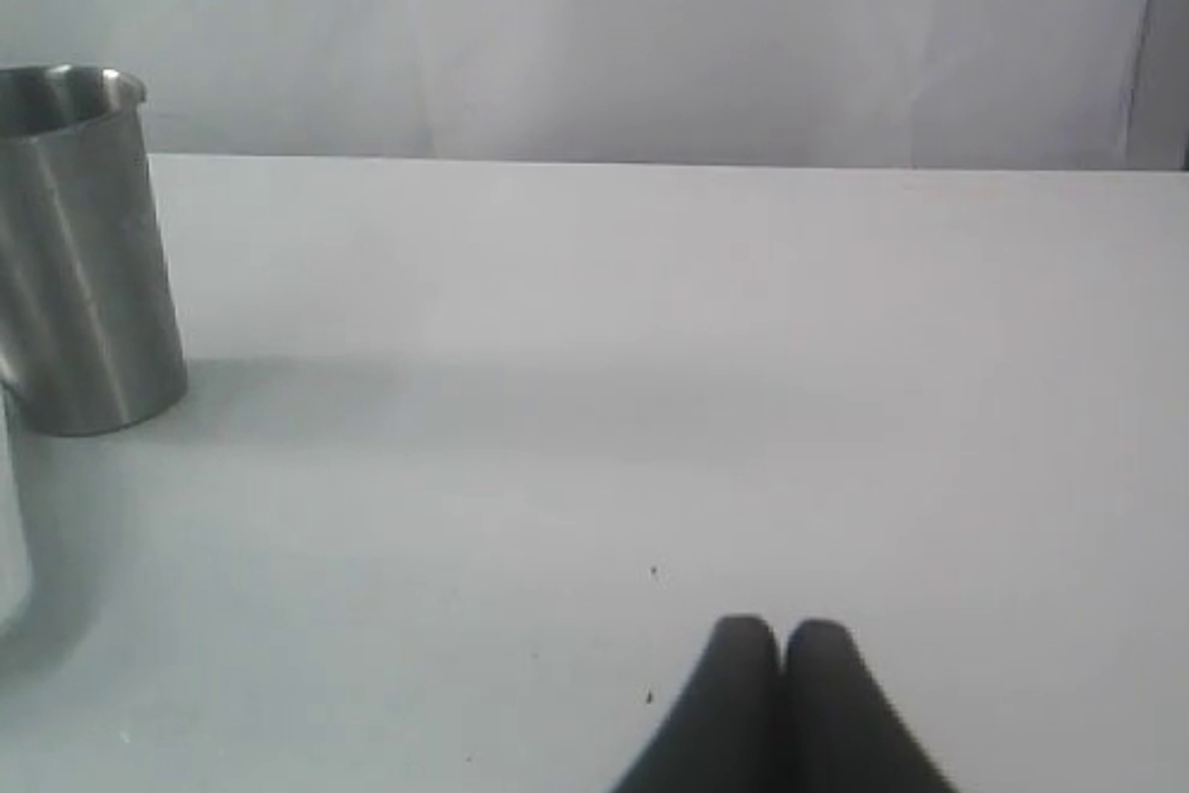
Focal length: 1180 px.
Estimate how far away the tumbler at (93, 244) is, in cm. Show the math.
True size ≈ 14.0 cm
Edges: (93, 68), (93, 433)
Size in the image = 433 - 68 = 365 px
Distance from the camera = focal length × true size / size in the image = 1180 × 14.0 / 365 = 45.3 cm
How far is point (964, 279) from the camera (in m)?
0.60
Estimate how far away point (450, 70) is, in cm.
70.3
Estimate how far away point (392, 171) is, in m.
0.71
